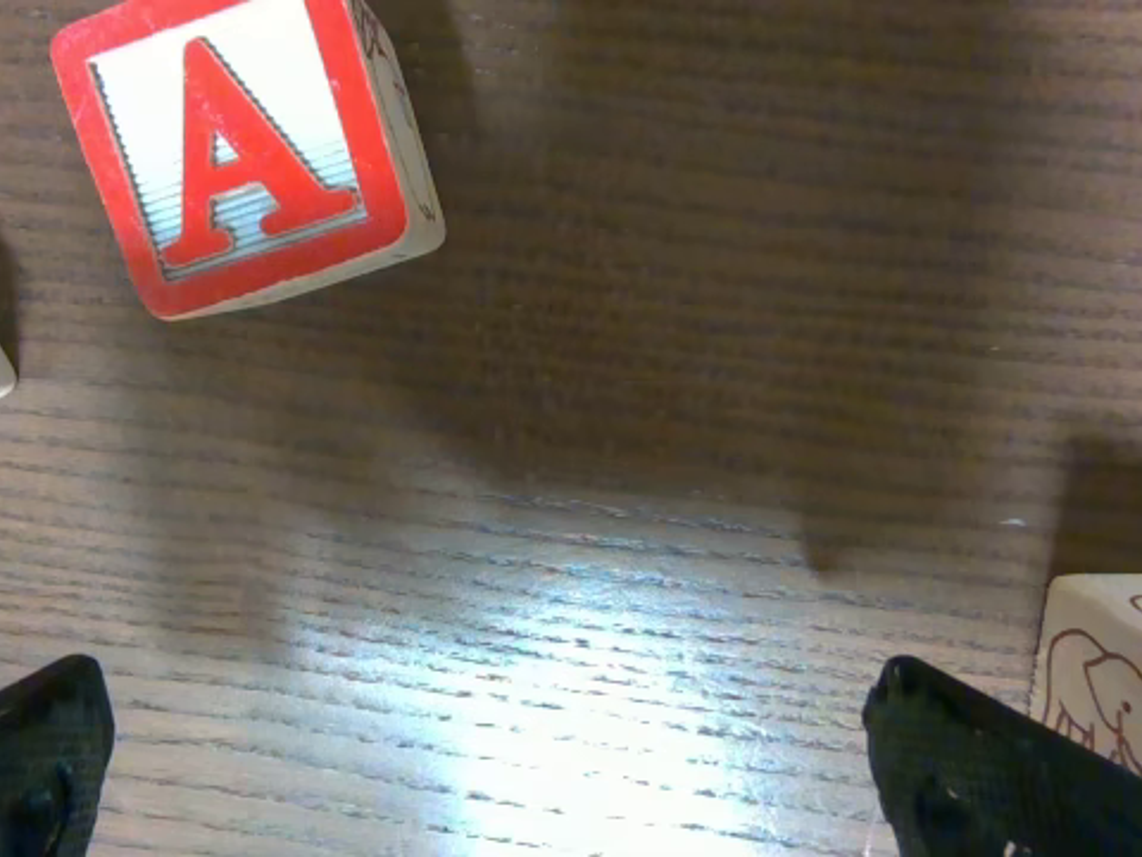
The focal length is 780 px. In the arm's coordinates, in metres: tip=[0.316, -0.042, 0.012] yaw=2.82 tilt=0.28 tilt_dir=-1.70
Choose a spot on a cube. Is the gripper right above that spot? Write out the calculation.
Cube: at (1133, 689)
Spot straight below the gripper: (483, 622)
Gap right in the image: about 0.079 m
Gap up in the image: about 0.004 m
Image right, in the arm's axes = (cos(yaw), sin(yaw)) = (cos(2.82), sin(2.82)) = (-0.949, 0.316)
Image up, in the arm's axes = (-sin(yaw), cos(yaw)) = (-0.316, -0.949)
Move = gap right * image right + gap up * image up = 0.079 * (-0.949, 0.316) + 0.004 * (-0.316, -0.949) = (-0.076, 0.021) m
New position = tip + move = (0.316, -0.042) + (-0.076, 0.021) = (0.240, -0.021) m
Distance to move = sqrt((-0.076)^2 + 0.021^2) = 0.079 m
Lined up (within 0.02 m)? 0.079 >= 0.02, so no
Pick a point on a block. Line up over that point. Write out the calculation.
Block: at (241, 108)
Spot straight below the gripper: (483, 622)
Gap right in the image: about -0.022 m
Gap up in the image: about 0.067 m
Image right, in the arm's axes = (cos(yaw), sin(yaw)) = (cos(2.82), sin(2.82)) = (-0.949, 0.316)
Image up, in the arm's axes = (-sin(yaw), cos(yaw)) = (-0.316, -0.949)
Move = gap right * image right + gap up * image up = -0.022 * (-0.949, 0.316) + 0.067 * (-0.316, -0.949) = (0.000, -0.071) m
New position = tip + move = (0.316, -0.042) + (0.000, -0.071) = (0.316, -0.113) m
Distance to move = sqrt(0.000^2 + (-0.071)^2) = 0.071 m
Lined up to begin with (within 0.02 m)? 0.071 >= 0.02, so no
